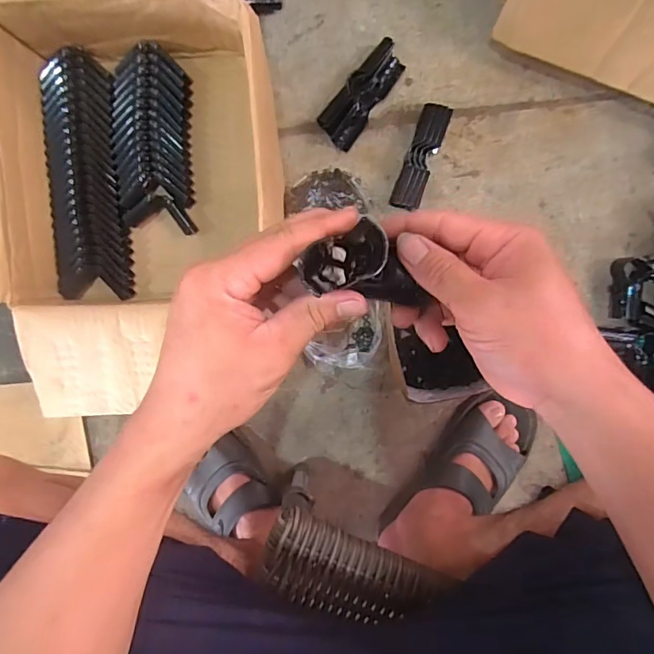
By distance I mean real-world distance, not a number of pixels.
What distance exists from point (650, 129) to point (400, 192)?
34.9 cm

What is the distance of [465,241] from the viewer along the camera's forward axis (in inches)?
10.74

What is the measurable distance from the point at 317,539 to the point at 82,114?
1.915 feet

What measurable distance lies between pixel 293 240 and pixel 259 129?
306 mm

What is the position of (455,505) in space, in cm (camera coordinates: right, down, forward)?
(15.5, 21.6, 56.3)

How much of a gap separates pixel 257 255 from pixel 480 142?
1.643ft

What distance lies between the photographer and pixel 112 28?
554 millimetres

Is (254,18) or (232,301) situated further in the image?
(254,18)

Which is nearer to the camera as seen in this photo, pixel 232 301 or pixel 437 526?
pixel 232 301

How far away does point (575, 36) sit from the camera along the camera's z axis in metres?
0.554

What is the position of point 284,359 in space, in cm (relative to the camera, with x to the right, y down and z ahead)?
(-2.3, 1.8, 25.6)

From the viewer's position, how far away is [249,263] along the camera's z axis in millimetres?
245

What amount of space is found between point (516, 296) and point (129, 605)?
279 mm

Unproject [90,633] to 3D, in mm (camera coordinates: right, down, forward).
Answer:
(-129, 167, 253)

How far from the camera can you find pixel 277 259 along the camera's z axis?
25.0 cm

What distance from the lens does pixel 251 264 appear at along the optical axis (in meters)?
0.246

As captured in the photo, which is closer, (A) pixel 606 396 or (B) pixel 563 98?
(A) pixel 606 396

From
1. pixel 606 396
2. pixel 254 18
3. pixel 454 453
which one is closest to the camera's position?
pixel 606 396

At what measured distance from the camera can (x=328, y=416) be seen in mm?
652

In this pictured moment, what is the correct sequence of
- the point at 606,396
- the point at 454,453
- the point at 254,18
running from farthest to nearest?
the point at 454,453
the point at 254,18
the point at 606,396

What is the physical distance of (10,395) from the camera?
64.9cm

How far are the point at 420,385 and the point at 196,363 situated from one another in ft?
1.411

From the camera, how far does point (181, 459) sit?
254 mm
